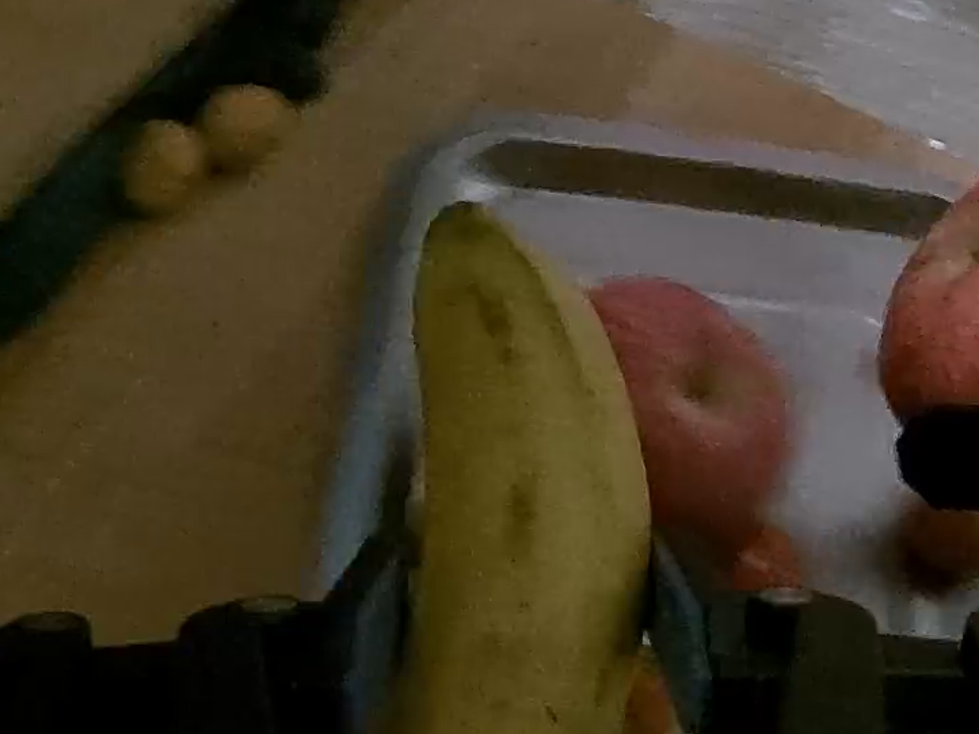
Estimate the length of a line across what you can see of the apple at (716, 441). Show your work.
Real size ≈ 6.4 cm
Edges: (670, 279), (745, 540)
Size in pixels = √((745 - 670)² + (540 - 279)²) = 272 px
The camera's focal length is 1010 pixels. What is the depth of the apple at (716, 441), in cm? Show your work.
Distance from the camera = focal length · real size / size in pixels = 1010 · 6.4 / 272 = 23.8 cm
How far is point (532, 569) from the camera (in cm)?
13.8
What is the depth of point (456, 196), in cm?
30.5
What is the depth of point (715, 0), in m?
1.48
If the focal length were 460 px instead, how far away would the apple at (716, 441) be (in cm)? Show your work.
Distance from the camera = focal length · real size / size in pixels = 460 · 6.4 / 272 = 10.8 cm
